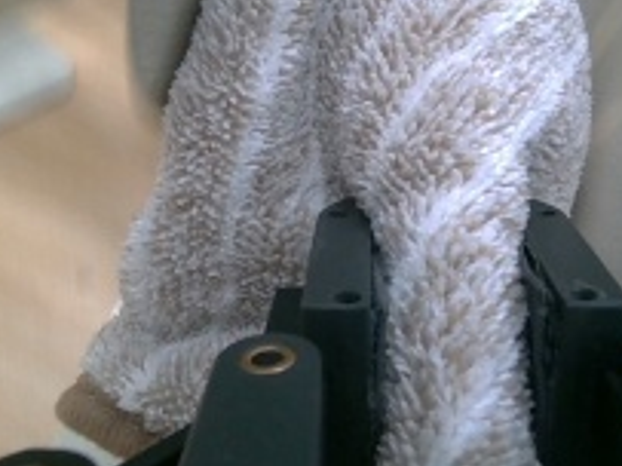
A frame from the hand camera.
Prompt: Please report the distance between the lens and the spot at pixel <301, 390>. Report lengths in m.
Response: 0.064m

Prompt: Report the depth value at the beige-and-white striped terry towel near <375, 111>. Report lengths in m.
Response: 0.090m

Prompt: What's the camera depth reading for the spot at pixel <405, 185> (m)?
Response: 0.087m

Prompt: Distance, the beige-and-white striped terry towel near <375, 111> to the spot at pixel <464, 436> (m)?
Response: 0.043m

Prompt: Checking: how far is the spot at pixel <301, 390> from the spot at pixel <504, 185> (m)?
Response: 0.039m

Prompt: which is deeper the spot at pixel <26, 133> or the spot at pixel <504, 185>
Response: the spot at pixel <26, 133>

Prompt: Need depth of the spot at pixel <344, 280> from the camera. Report lengths in m.
Response: 0.079m

